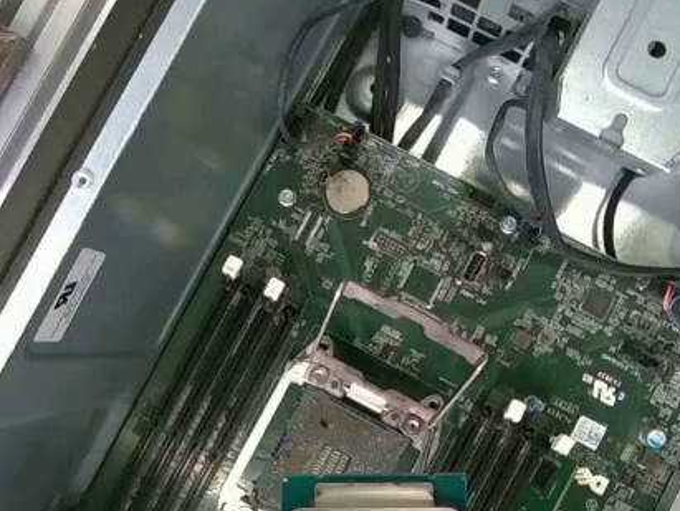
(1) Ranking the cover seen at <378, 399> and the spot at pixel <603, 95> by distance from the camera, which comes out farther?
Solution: cover seen at <378, 399>
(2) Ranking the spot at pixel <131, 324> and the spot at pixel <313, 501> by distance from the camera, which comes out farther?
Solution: spot at pixel <131, 324>
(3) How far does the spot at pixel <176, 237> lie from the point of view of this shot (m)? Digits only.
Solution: 0.248
